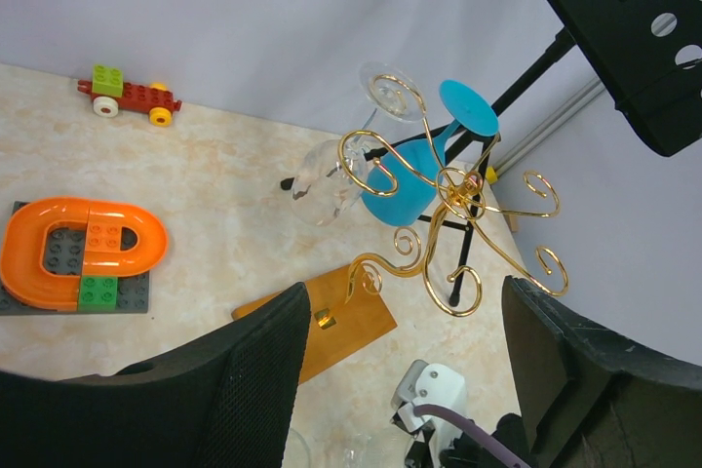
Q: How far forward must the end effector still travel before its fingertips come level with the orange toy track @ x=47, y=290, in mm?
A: 141mm.
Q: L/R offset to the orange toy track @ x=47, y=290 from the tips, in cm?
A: Left: 36.0cm.
